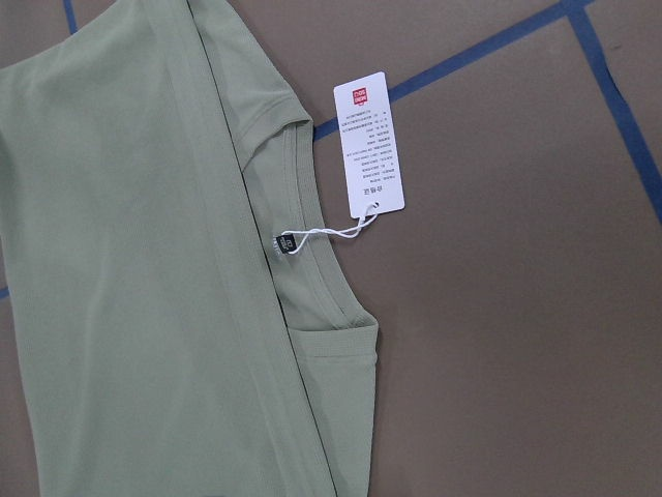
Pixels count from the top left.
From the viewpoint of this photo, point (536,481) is 28.8 centimeters away.
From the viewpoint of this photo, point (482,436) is 30.1 centimeters away.
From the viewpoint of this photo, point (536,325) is 29.4 centimeters away.
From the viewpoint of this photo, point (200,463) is 38.2 centimeters away.
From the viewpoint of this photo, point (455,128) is 31.9 centimeters away.
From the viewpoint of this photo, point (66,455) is 44.0 centimeters away.
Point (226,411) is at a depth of 37.5 centimeters.
